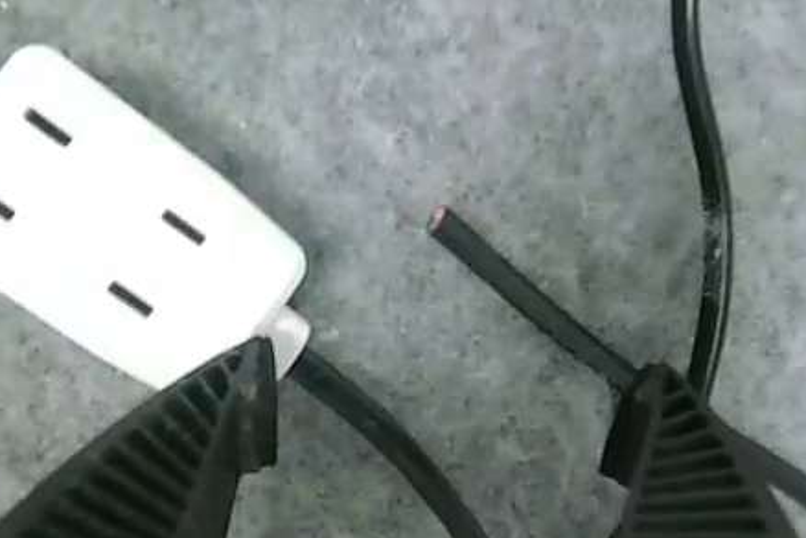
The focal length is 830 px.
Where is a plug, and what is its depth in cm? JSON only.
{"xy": [56, 192], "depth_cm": 10.9}
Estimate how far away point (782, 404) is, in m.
0.16
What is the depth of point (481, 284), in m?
0.14
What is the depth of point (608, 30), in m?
0.15
